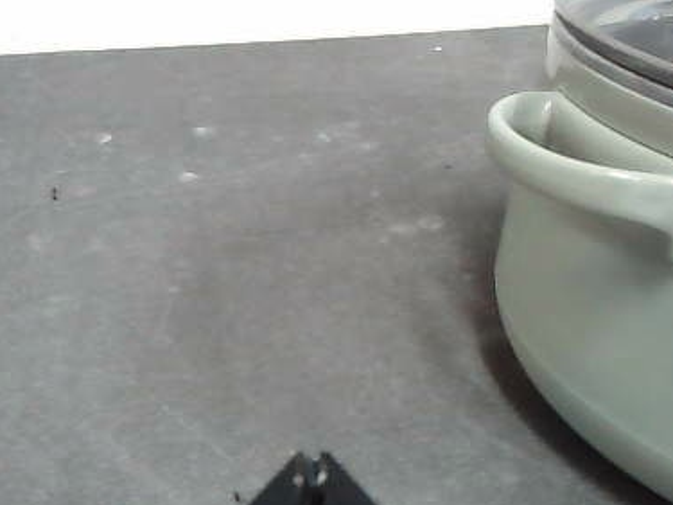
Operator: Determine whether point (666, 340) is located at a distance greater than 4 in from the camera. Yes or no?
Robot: yes
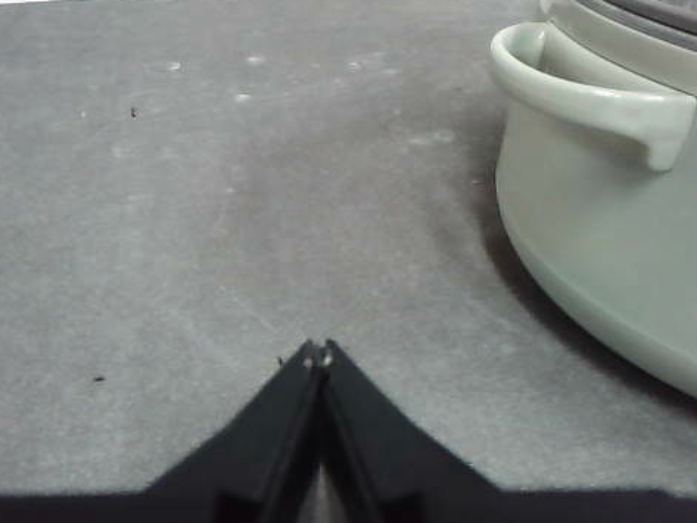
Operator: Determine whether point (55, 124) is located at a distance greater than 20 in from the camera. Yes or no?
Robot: no
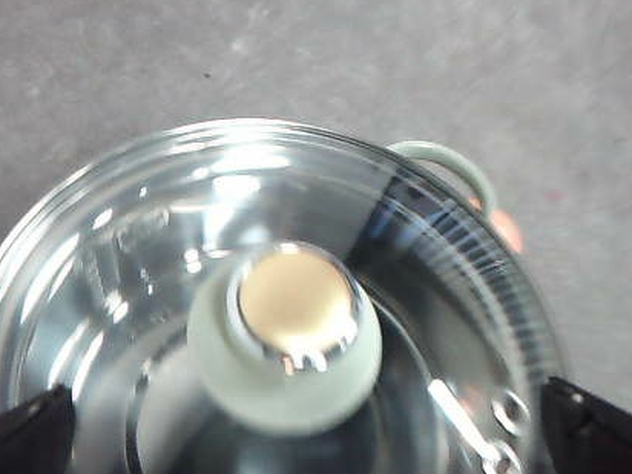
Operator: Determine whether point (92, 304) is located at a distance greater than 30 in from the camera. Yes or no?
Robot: no
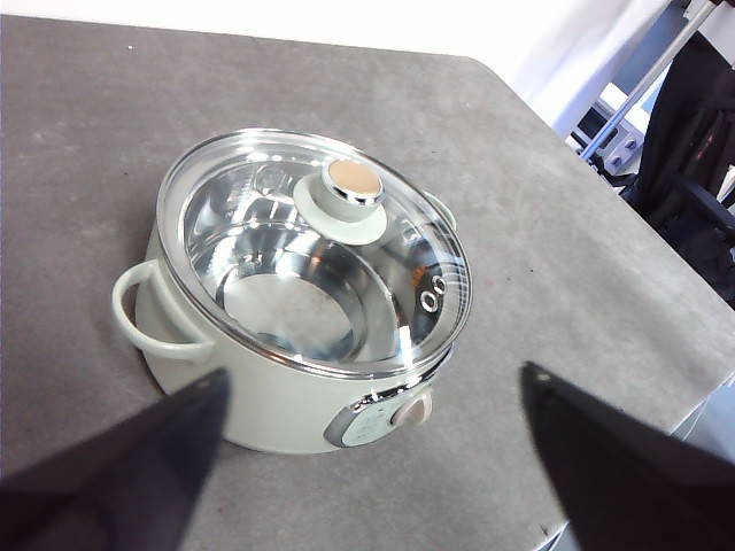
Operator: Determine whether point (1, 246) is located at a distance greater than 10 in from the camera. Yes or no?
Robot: yes
